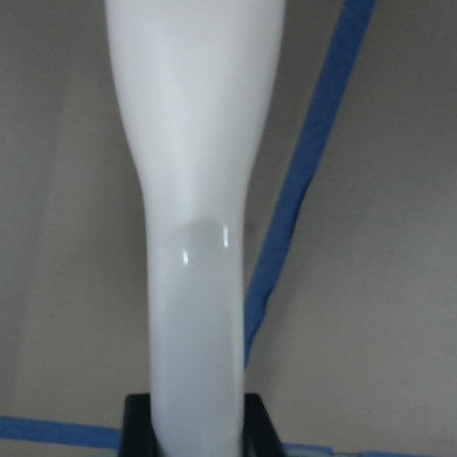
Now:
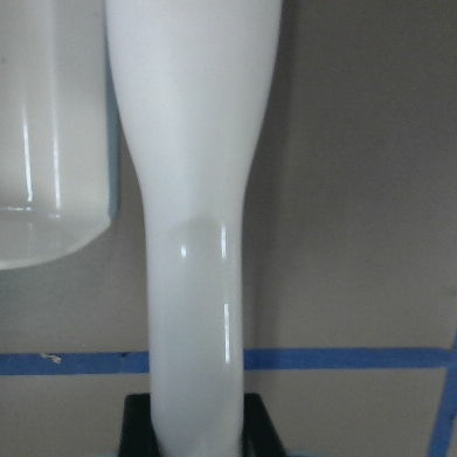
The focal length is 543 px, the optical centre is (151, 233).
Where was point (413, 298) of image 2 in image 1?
[127, 377]
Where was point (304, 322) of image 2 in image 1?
[3, 385]
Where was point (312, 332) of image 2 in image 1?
[12, 397]
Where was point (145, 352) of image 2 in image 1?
out of view
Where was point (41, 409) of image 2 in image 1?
out of view
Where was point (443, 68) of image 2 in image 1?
hidden
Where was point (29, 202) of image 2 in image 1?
out of view
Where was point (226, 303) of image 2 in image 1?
moved
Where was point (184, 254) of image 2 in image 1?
moved
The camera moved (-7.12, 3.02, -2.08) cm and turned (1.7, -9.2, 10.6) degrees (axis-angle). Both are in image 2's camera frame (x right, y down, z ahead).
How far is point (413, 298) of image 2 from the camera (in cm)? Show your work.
In image 1: (127, 377)
Lens distortion: small
Corrected for the turn = (127, 377) rotated by (-1.7, 9.2, -10.6) degrees = (243, 390)
Shift in x = 243 − 413 = -170 px
Pixels from centre = 243 − 151 = 92 px
Depth = (focal length × move right − pixels from centre × move ahead) / shift = (543 × (-7.12) − 92 × (-2.08)) / (-170) = (-3866.16 − (-191.36)) / (-170) = -3674.8 / (-170) = 21.6 cm
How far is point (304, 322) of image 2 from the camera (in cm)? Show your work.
In image 1: (3, 385)
Lens distortion: small
Corrected for the turn = (3, 385) rotated by (-1.7, 9.2, -10.6) degrees = (123, 415)
Shift in x = 123 − 304 = -181 px
Pixels from centre = 123 − 151 = -28 px
Depth = (focal length × move right − pixels from centre × move ahead) / shift = (543 × (-7.12) − (-28) × (-2.08)) / (-181) = (-3866.16 − 58.24) / (-181) = -3924.4 / (-181) = 21.7 cm
